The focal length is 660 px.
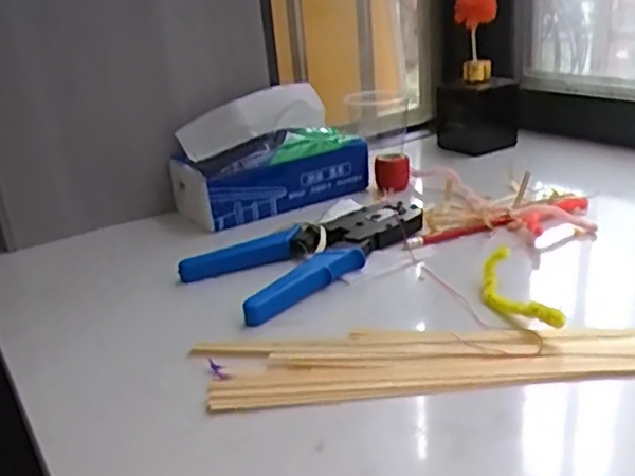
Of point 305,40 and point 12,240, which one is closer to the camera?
point 12,240

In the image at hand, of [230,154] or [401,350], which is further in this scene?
[230,154]

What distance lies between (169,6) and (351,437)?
559 mm

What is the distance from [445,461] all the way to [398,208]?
48.3 cm

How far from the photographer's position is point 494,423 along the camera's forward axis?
893 mm

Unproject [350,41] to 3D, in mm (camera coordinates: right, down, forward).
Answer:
(47, -278, 934)

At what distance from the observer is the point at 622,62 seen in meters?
0.86

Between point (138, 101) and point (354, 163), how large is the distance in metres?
0.21

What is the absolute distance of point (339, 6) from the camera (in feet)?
3.02

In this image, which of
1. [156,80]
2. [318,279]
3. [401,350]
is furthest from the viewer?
[156,80]

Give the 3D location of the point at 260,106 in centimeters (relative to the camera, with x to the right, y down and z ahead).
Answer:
(-5.2, -12.2, 61.1)

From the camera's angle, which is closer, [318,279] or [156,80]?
[318,279]

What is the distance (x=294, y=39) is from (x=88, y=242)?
0.41 meters

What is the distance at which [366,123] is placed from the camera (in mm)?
755

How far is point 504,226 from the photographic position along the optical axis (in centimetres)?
54.3

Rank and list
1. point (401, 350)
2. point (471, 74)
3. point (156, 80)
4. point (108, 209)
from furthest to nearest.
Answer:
1. point (471, 74)
2. point (108, 209)
3. point (156, 80)
4. point (401, 350)

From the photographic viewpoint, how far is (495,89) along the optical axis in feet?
2.43

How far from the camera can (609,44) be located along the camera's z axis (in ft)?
2.84

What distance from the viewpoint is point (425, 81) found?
966mm

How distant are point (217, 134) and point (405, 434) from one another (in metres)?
0.49

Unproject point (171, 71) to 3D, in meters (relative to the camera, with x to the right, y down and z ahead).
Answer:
(-0.137, -0.156, 0.619)

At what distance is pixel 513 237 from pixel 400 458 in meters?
0.46

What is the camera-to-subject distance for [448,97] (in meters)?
0.78
